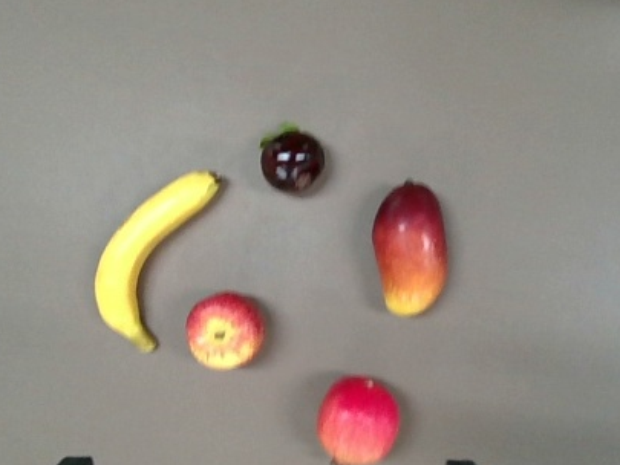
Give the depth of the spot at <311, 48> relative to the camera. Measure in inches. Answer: Approx. 23.8 in.
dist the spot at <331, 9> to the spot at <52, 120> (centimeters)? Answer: Approx. 31.1 cm.
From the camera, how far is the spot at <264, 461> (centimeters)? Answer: Approx. 58.5 cm.
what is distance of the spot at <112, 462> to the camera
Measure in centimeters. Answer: Approx. 60.1 cm.
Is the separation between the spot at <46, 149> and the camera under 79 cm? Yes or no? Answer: Yes.
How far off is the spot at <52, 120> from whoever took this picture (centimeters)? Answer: Approx. 62.8 cm.
